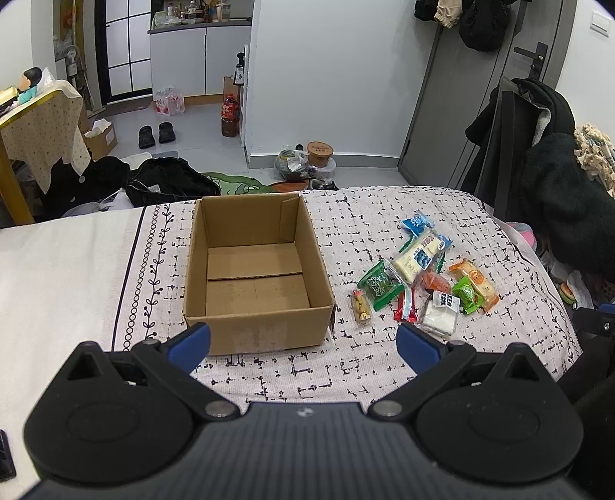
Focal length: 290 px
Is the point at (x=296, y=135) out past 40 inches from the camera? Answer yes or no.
yes

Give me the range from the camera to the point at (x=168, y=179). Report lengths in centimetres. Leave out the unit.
102.9

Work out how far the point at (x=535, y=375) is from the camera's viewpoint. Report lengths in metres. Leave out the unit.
0.060

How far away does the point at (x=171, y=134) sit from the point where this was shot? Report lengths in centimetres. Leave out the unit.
161.2

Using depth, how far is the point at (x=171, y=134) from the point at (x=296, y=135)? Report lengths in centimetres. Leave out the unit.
86.6

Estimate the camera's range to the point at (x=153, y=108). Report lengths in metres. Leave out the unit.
2.066

